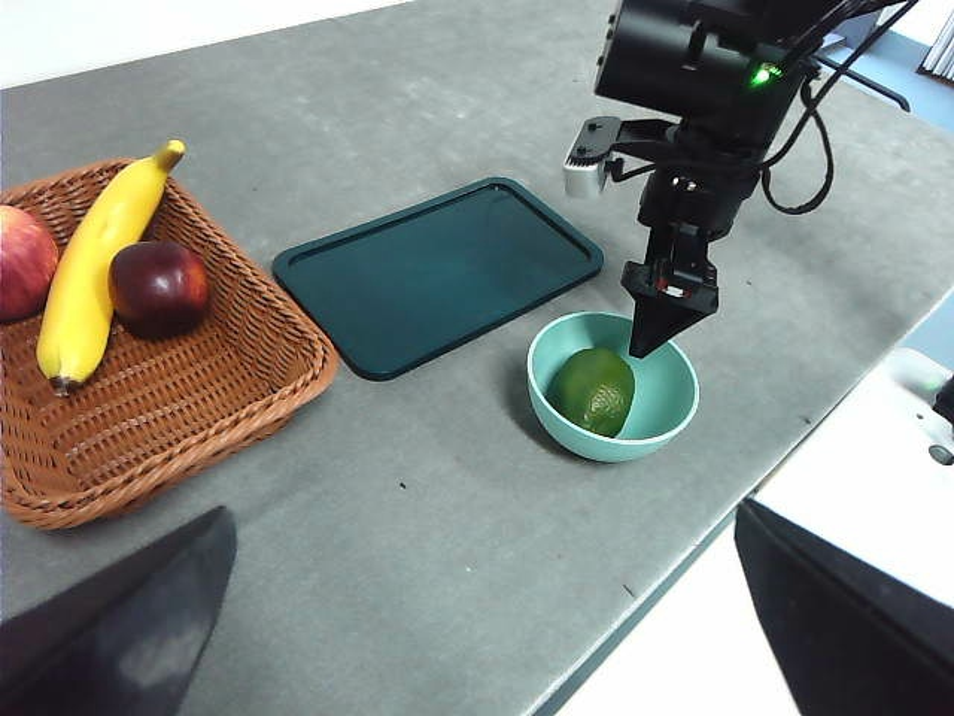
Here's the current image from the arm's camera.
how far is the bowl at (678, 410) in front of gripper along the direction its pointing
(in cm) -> 33.0cm
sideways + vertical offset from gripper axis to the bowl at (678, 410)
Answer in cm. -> 13.4cm to the right, 13.1cm down
